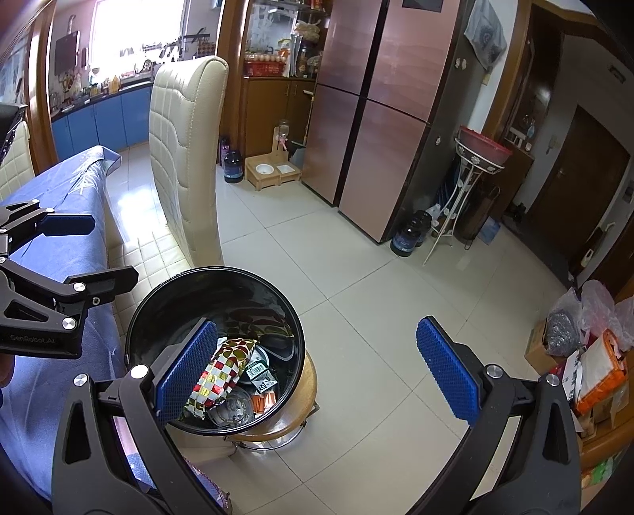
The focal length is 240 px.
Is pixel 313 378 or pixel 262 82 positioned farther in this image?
pixel 262 82

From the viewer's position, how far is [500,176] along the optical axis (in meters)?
1.73

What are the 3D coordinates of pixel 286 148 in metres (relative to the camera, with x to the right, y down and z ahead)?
(-0.239, -0.859, 1.842)

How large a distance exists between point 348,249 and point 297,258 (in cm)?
31.4

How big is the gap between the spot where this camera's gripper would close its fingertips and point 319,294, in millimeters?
1059

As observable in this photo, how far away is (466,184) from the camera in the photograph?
47.69 inches

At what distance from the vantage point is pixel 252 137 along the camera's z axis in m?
1.65

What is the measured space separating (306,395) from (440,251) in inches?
58.48

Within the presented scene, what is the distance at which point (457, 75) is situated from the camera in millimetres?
804

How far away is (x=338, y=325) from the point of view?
3.504 ft

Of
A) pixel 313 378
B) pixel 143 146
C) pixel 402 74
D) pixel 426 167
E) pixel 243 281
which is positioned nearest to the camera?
pixel 243 281

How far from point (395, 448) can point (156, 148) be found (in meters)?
1.25

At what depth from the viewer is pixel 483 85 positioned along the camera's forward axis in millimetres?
1008

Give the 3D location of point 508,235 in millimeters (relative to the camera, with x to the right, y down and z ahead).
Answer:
(2132, -214, 2088)

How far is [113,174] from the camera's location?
1720 millimetres

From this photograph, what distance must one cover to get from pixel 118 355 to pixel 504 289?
6.781ft

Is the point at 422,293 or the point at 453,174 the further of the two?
the point at 453,174

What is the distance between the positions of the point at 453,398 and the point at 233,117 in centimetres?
200.2

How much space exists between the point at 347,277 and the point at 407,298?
0.35 m

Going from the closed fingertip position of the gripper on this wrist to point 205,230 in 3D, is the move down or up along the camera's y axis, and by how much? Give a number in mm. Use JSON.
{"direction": "up", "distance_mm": 77}

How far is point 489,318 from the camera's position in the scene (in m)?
1.22

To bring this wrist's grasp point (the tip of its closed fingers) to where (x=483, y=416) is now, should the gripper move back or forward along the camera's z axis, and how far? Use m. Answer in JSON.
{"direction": "back", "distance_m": 0.084}

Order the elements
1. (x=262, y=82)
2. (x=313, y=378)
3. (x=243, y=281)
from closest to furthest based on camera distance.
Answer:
(x=243, y=281) < (x=313, y=378) < (x=262, y=82)

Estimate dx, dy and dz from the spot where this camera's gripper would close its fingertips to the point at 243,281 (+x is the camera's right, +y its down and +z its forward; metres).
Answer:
(-0.101, 0.001, 0.197)

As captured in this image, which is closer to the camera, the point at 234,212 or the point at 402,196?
the point at 402,196

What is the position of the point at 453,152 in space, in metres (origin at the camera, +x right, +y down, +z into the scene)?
(0.909, -0.673, 1.334)

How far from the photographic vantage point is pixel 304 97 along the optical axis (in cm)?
165.9
